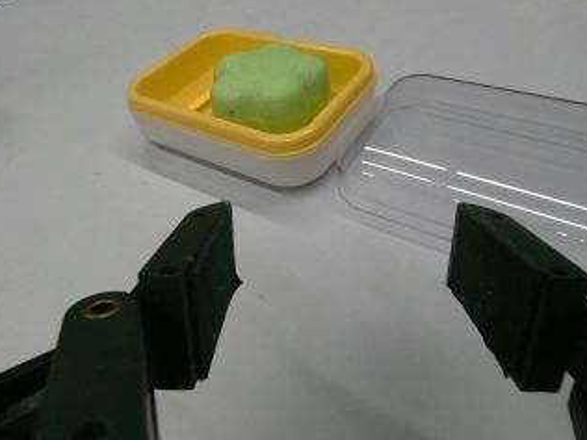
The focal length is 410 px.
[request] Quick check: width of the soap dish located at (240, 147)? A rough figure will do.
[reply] Looks like 0.13 meters.
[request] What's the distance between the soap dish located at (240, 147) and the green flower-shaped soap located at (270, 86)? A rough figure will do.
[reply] 0.03 meters or so.
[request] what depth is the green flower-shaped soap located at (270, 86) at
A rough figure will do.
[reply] It's 0.20 meters away.
